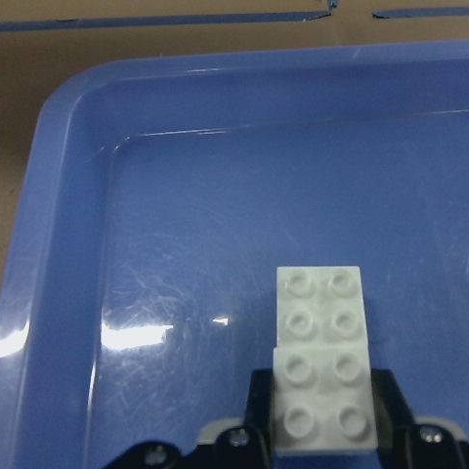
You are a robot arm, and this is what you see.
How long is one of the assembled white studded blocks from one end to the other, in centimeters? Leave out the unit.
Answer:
6.4
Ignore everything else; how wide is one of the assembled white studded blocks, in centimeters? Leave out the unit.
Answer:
3.2
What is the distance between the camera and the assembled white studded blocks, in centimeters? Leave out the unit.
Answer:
16.5
